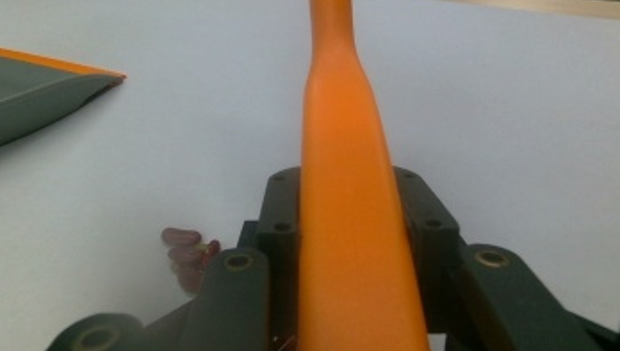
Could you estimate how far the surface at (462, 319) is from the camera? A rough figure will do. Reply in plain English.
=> The camera is 67 mm from the surface at (462, 319).
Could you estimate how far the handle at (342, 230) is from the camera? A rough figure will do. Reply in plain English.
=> The camera is 79 mm from the handle at (342, 230).
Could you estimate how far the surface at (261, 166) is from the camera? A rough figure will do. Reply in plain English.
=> The camera is 192 mm from the surface at (261, 166).
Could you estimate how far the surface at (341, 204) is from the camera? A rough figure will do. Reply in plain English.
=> The camera is 83 mm from the surface at (341, 204).
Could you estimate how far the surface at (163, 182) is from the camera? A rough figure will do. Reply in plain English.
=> The camera is 186 mm from the surface at (163, 182).
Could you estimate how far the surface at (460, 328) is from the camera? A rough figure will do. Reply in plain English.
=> The camera is 68 mm from the surface at (460, 328).
